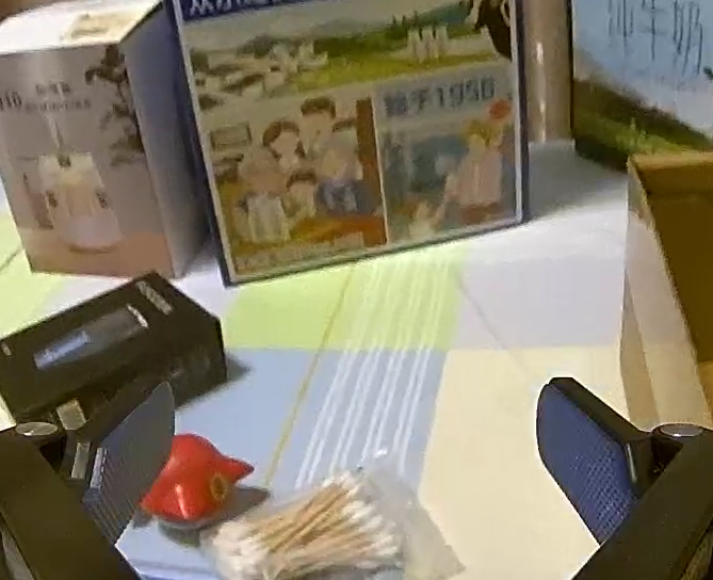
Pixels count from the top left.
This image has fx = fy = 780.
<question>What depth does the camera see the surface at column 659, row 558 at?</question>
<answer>About 68 millimeters.</answer>
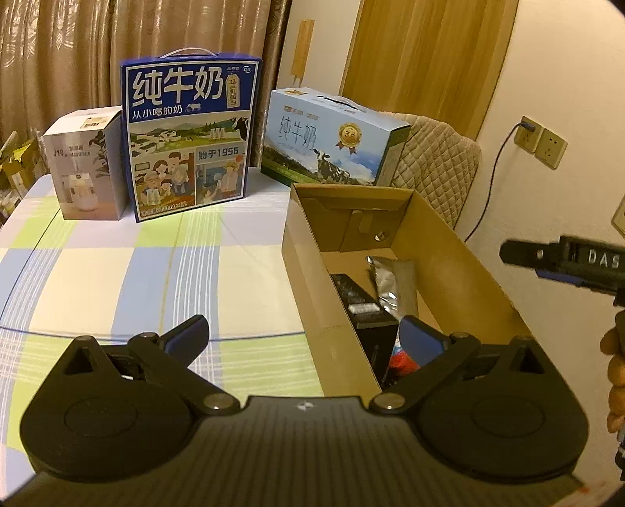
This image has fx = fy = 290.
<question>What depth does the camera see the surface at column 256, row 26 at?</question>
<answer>About 1031 millimeters.</answer>
